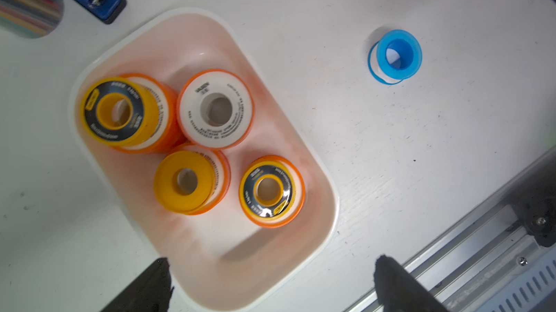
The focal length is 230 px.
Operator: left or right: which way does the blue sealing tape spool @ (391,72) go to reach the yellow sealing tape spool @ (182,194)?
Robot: Left
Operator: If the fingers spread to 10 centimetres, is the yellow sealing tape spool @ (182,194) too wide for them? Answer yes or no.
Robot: No
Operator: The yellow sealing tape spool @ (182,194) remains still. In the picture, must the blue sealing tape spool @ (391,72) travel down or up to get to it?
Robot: Down
